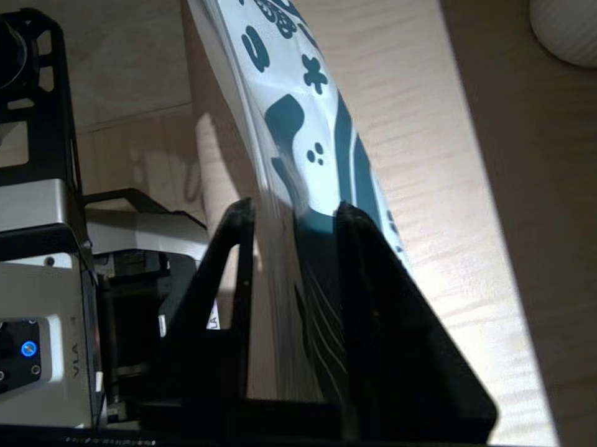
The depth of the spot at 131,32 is 47.0 inches.
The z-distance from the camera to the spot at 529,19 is 12.9 inches.
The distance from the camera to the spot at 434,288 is 11.3 inches.
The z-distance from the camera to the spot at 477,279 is 11.4 inches.
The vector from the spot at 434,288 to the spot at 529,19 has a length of 8.9 inches.
